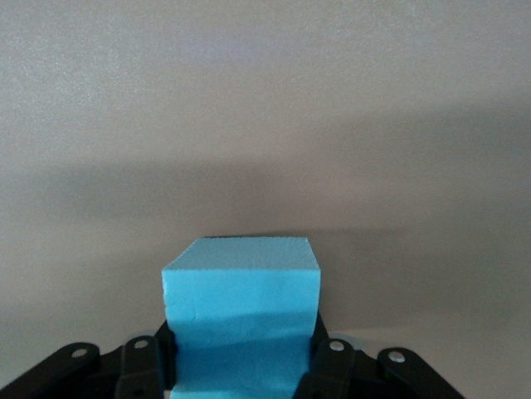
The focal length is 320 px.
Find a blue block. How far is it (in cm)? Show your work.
Pixel: (242, 294)
Endpoints: (167, 317), (315, 317)
Apparent size = 315 - 167 = 148 px
True size ~ 5.6 cm
Distance = focal length * true size / apparent size = 320 * 5.6 / 148 = 12.1 cm
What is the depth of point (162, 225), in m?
0.172
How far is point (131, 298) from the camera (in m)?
0.187
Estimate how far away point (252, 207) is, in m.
0.167
